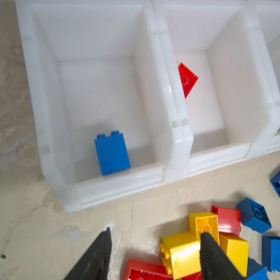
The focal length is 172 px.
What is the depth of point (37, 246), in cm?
19.1
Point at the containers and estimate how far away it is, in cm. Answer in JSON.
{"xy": [89, 195], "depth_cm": 17.3}
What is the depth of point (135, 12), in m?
0.172
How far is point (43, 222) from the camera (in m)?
0.195
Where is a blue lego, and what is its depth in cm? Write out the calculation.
Location: (112, 153)
Edge pixels: (97, 156), (126, 149)
Size in the image = √((126 - 97)² + (156 - 149)²) = 30 px
Physical size ≈ 3.1 cm
Distance from the camera = focal length · physical size / size in the image = 172 · 3.1 / 30 = 17.8 cm
